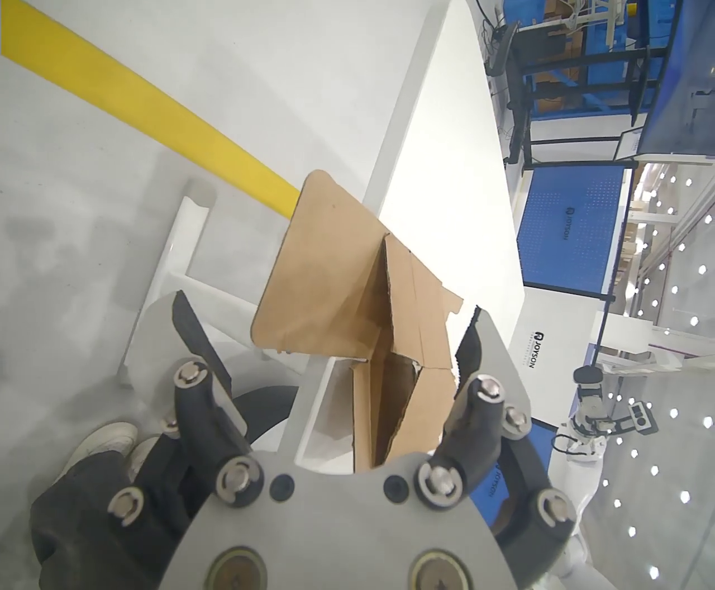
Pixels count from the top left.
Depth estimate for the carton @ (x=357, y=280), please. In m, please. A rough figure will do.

0.13 meters

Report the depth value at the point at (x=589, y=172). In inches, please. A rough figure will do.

114 inches

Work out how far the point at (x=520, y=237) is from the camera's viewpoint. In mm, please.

3239 millimeters

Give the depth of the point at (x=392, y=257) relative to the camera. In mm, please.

147 millimeters

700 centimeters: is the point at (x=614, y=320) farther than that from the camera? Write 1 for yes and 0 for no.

0

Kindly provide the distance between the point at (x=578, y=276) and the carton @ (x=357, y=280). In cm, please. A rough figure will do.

368 centimeters

